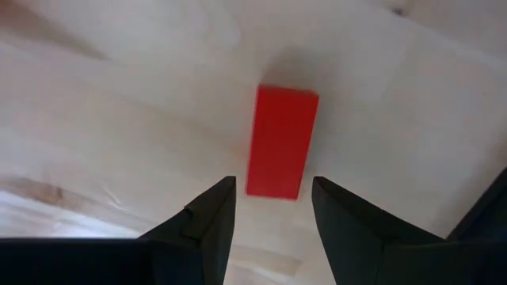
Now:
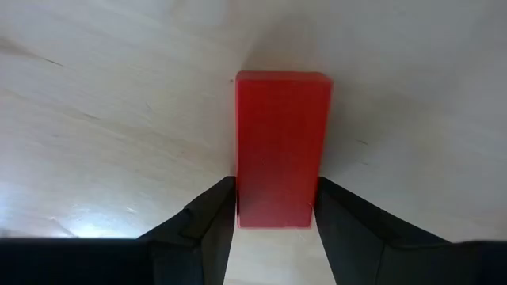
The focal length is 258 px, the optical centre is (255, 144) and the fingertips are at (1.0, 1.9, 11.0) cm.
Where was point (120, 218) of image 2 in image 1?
[156, 182]
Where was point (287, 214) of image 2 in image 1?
[282, 188]
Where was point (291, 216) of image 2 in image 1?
[284, 190]
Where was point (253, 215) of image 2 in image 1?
[256, 187]
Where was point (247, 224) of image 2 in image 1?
[251, 193]
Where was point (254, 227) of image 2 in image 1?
[256, 196]
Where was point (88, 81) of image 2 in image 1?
[148, 81]
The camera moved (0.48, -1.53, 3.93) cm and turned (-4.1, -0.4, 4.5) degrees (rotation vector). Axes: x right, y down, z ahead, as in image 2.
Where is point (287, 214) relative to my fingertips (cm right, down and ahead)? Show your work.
Match in image 1: (282, 188)
Lens distortion: small
Without the rotation = (282, 188) rotated by (4.1, 0.4, -4.5) degrees = (286, 167)
Parallax in y = 167 - 214 = -47 px
Pixels from centre = 167 - 144 = 23 px
Depth = (focal length * move down - pixels from centre * move ahead) / parallax = (258 * (-1.53) - 23 * 3.93) / (-47) = (-394.74 - 90.39) / (-47) = -485.13 / (-47) = 10.3 cm
Right of the camera = (x - centre x) * depth / focal length = (287 - 255) * 10.3 / 258 = 1.3 cm
Down from the camera = (y - centre y) * depth / focal length = (214 - 144) * 10.3 / 258 = 2.8 cm
Offset = (right, down, depth) - fingertips = (1.3, 2.8, 10.3) - (1.0, 1.9, 11.0) = (0.3, 0.9, -0.7) cm
Between the fingers? yes
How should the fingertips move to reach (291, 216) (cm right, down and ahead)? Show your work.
Match in image 1: (284, 190)
Lens distortion: small
Without the rotation = (284, 190) rotated by (4.1, 0.4, -4.5) degrees = (288, 169)
Parallax in y = 169 - 216 = -47 px
Pixels from centre = 169 - 144 = 25 px
Depth = (focal length * move down - pixels from centre * move ahead) / parallax = (258 * (-1.53) - 25 * 3.93) / (-47) = (-394.74 - 98.25) / (-47) = -492.99 / (-47) = 10.5 cm
Right of the camera = (x - centre x) * depth / focal length = (291 - 255) * 10.5 / 258 = 1.5 cm
Down from the camera = (y - centre y) * depth / focal length = (216 - 144) * 10.5 / 258 = 2.9 cm
Offset = (right, down, depth) - fingertips = (1.5, 2.9, 10.5) - (1.0, 1.9, 11.0) = (0.5, 1.0, -0.5) cm
Between the fingers? yes
